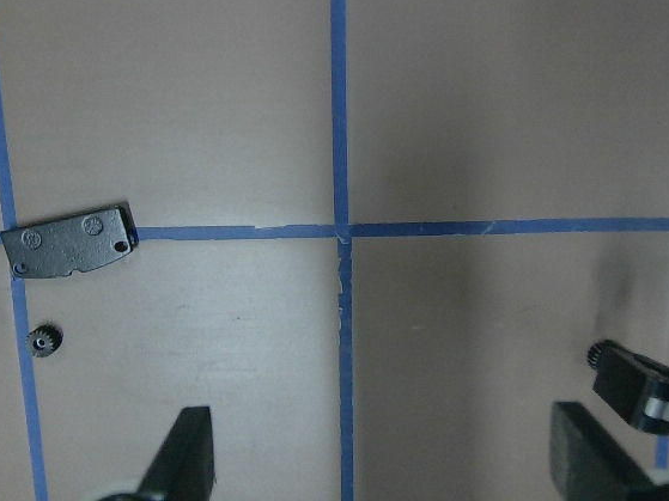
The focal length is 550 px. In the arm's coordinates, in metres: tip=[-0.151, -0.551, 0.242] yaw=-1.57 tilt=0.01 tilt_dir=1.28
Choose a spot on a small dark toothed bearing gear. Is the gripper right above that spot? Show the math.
Small dark toothed bearing gear: at (46, 338)
Going straight down, the gripper lands at: (356, 258)
Error right in the picture ≈ -0.227 m
Error up in the picture ≈ -0.053 m
Picture right, in the arm's axes = (cos(yaw), sin(yaw)) = (cos(-1.57), sin(-1.57)) = (0.001, -1.000)
Picture up, in the arm's axes = (-sin(yaw), cos(yaw)) = (1.000, 0.001)
Move = error right × picture right + error up × picture up = -0.227 × (0.001, -1.000) + (-0.053) × (1.000, 0.001) = (-0.053, 0.227) m
Goal = tip + move = (-0.151, -0.551) + (-0.053, 0.227) = (-0.204, -0.324) m
Distance to move = √((-0.053)² + 0.227²) = 0.233 m
Lined up (within 0.02 m)? 0.233 ≥ 0.02, so no
